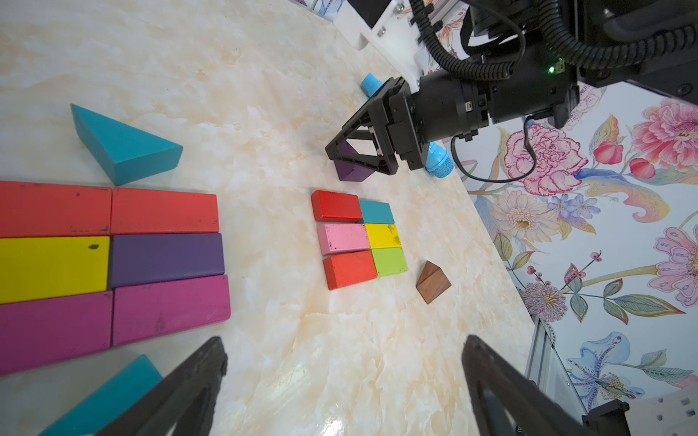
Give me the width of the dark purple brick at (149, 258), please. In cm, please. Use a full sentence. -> The dark purple brick at (149, 258) is roughly 2.9 centimetres across.
